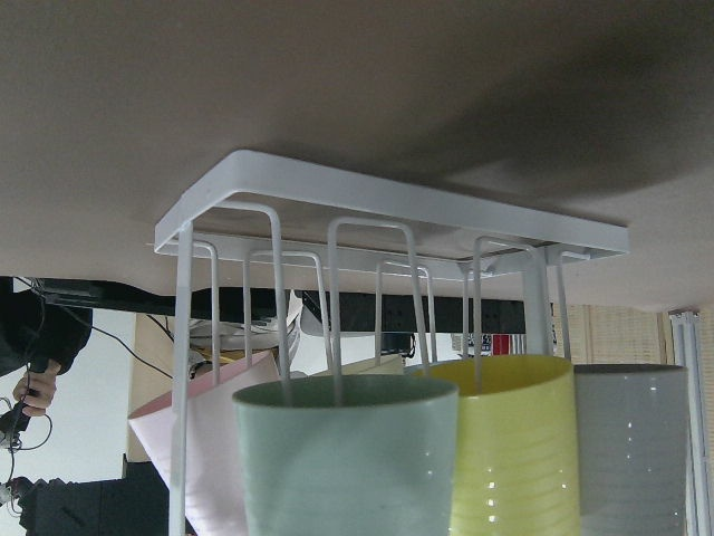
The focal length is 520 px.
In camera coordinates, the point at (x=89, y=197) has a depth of 226 mm.
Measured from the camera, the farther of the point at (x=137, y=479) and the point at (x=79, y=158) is the point at (x=137, y=479).
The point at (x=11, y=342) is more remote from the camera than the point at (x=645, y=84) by 1175 mm.
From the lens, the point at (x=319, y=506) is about 140 mm away.
